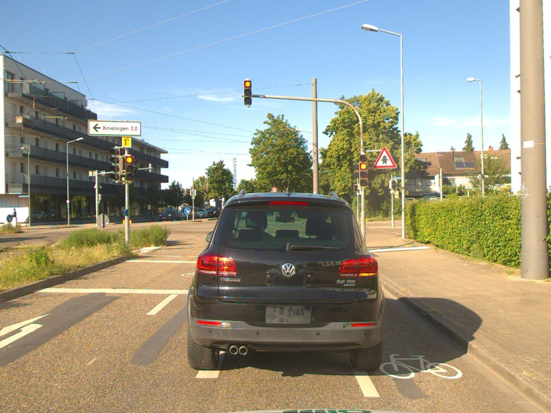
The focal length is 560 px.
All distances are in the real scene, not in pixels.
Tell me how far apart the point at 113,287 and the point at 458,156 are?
70240 millimetres

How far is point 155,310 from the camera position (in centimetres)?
839

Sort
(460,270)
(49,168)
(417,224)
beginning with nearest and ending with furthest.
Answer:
(460,270), (417,224), (49,168)

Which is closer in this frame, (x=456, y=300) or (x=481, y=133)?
(x=456, y=300)

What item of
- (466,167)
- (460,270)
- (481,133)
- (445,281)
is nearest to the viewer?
(445,281)

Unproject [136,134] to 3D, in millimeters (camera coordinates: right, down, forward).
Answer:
(-4814, -2400, 19521)

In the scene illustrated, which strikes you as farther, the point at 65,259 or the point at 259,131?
the point at 259,131

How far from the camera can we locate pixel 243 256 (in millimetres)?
4694

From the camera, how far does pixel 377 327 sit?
15.3 ft

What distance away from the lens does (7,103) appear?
5698 cm

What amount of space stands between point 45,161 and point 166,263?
170 feet

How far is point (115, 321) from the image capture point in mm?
7547

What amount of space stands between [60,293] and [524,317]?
7583mm

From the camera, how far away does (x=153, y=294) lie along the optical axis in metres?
9.87

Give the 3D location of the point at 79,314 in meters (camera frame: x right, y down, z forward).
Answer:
(-2.77, 1.46, 7.99)

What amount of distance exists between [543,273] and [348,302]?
7.33m

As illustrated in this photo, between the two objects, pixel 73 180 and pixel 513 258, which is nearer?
pixel 513 258

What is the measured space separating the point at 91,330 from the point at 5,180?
182 ft

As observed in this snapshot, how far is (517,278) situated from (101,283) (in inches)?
324

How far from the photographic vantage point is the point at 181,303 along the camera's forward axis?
29.4ft

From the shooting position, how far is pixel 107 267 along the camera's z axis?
562 inches

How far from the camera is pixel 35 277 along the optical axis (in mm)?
10777

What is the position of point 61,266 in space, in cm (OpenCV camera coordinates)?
(-438, 117, 1161)
